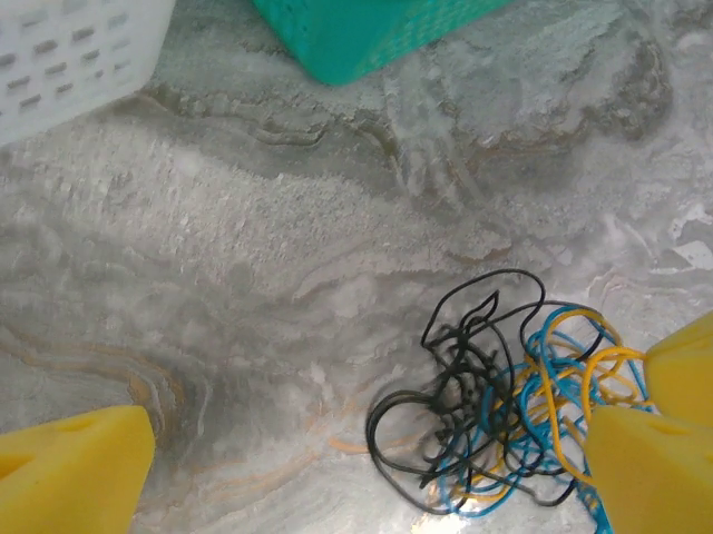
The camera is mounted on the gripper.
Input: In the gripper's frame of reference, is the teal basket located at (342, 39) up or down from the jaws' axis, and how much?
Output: 79 mm up
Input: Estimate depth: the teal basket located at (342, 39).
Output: 181 mm
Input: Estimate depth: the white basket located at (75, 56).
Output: 129 mm
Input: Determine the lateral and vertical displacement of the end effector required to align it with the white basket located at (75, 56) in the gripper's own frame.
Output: 88 mm to the left, 73 mm up
